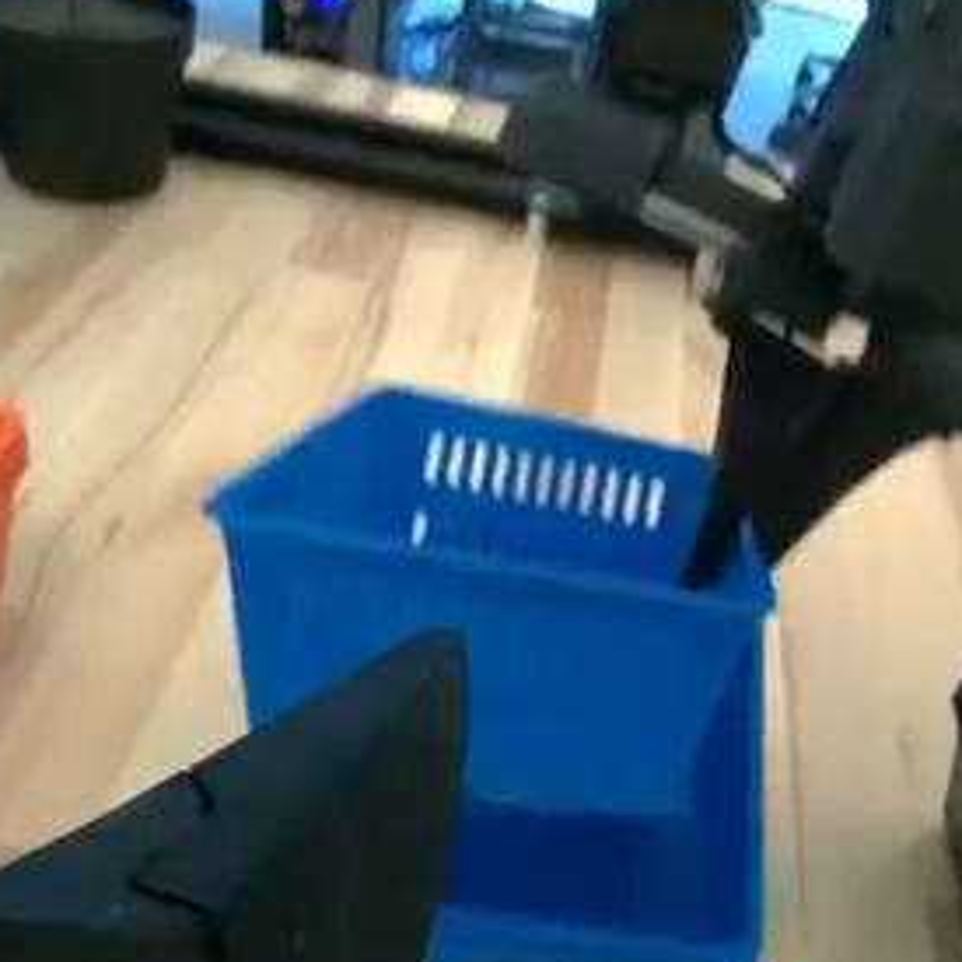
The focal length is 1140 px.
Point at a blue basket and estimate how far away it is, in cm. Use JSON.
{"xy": [494, 522], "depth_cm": 35.6}
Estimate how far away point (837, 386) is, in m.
0.256
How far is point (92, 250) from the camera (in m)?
0.586
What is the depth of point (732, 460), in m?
0.268
